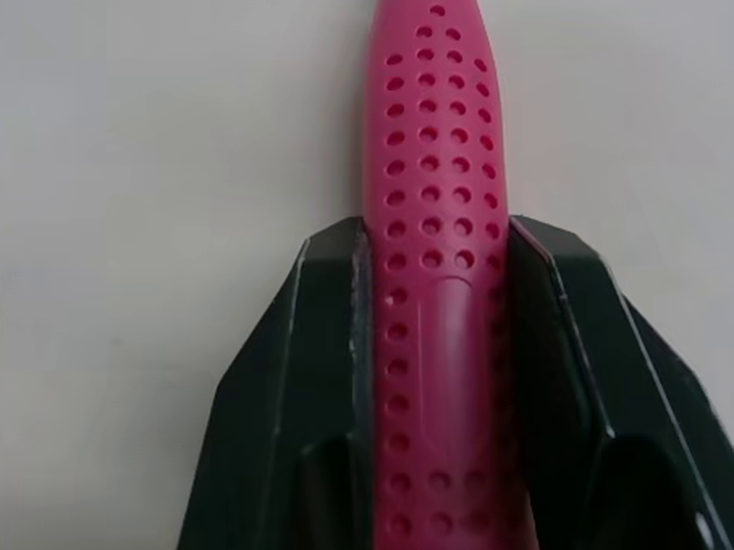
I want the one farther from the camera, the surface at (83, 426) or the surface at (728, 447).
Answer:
surface at (83, 426)
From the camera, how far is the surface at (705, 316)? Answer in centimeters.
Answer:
10
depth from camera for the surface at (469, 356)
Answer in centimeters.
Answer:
8
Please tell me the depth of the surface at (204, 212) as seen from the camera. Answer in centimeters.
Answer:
11
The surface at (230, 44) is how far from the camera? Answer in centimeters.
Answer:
12
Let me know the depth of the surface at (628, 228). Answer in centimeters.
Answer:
10
